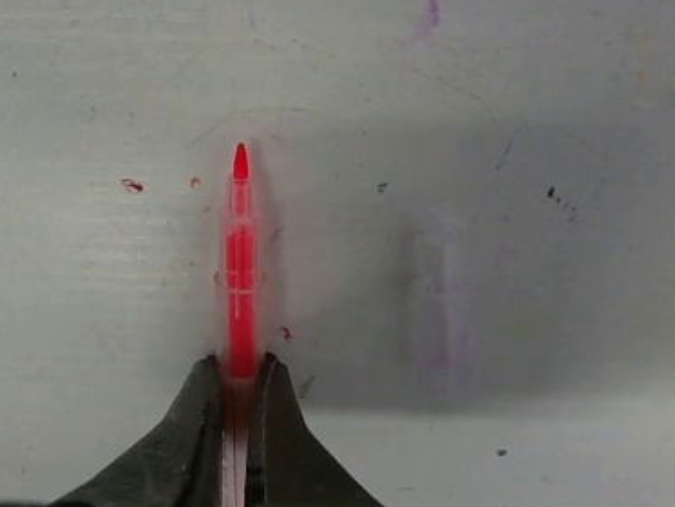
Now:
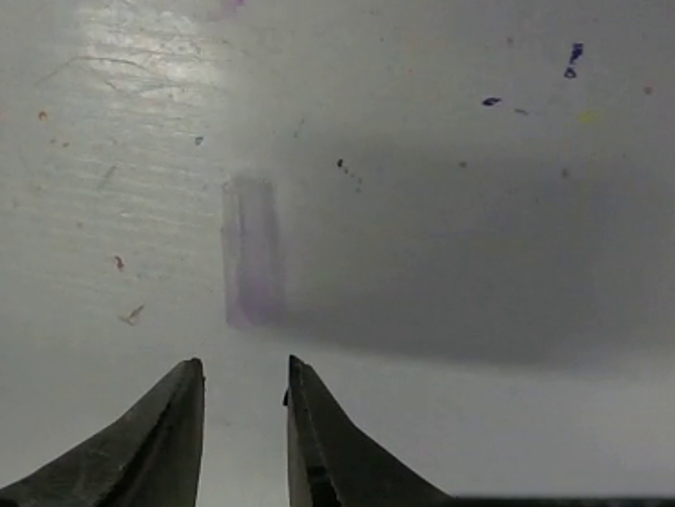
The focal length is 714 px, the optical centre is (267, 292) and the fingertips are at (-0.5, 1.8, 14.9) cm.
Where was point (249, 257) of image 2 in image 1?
[441, 310]
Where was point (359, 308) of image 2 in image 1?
[571, 354]
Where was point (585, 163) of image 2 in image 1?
out of view
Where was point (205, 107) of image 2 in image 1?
[390, 149]
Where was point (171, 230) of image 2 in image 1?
[348, 291]
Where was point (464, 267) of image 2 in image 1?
out of view
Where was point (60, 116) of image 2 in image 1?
[216, 180]
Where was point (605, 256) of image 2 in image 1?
out of view
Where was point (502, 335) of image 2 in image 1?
out of view
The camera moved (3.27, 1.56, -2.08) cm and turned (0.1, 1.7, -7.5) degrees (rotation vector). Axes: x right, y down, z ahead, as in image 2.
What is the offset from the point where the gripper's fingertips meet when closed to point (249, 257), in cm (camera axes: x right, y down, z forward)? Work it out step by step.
Match in image 1: (441, 310)
Lens distortion: small
Without the rotation = (441, 310) rotated by (-0.1, -1.7, 7.5) degrees = (415, 332)
Disparity in x = 415 − 249 = 166 px
Pixels from centre = 415 − 267 = 148 px
Depth = (focal length × move right − pixels from centre × move ahead) / disparity = (714 × 3.27 − 148 × (-2.08)) / 166 = (2334.78 − (-307.84)) / 166 = 2642.62 / 166 = 15.9 cm
Right of the camera = (x − centre x) × depth / focal length = (249 − 267) × 15.9 / 714 = -0.4 cm
Down from the camera = (y − centre y) × depth / focal length = (257 − 292) × 15.9 / 714 = -0.8 cm
Offset = (right, down, depth) − fingertips = (-0.4, -0.8, 15.9) − (-0.5, 1.8, 14.9) = (0.1, -2.6, 1.0) cm
If I closed now, would that point be between the fingertips? no
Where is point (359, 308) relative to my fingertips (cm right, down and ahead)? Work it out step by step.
Match in image 1: (571, 354)
Lens distortion: small
Without the rotation = (571, 354) rotated by (-0.1, -1.7, 7.5) degrees = (536, 392)
Disparity in x = 536 − 359 = 177 px
Pixels from centre = 536 − 267 = 269 px
Depth = (focal length × move right − pixels from centre × move ahead) / disparity = (714 × 3.27 − 269 × (-2.08)) / 177 = (2334.78 − (-559.52)) / 177 = 2894.3 / 177 = 16.4 cm
Right of the camera = (x − centre x) × depth / focal length = (359 − 267) × 16.4 / 714 = 2.1 cm
Down from the camera = (y − centre y) × depth / focal length = (308 − 292) × 16.4 / 714 = 0.4 cm
Offset = (right, down, depth) − fingertips = (2.1, 0.4, 16.4) − (-0.5, 1.8, 14.9) = (2.6, -1.4, 1.5) cm
If I closed now, would that point be between the fingertips? no
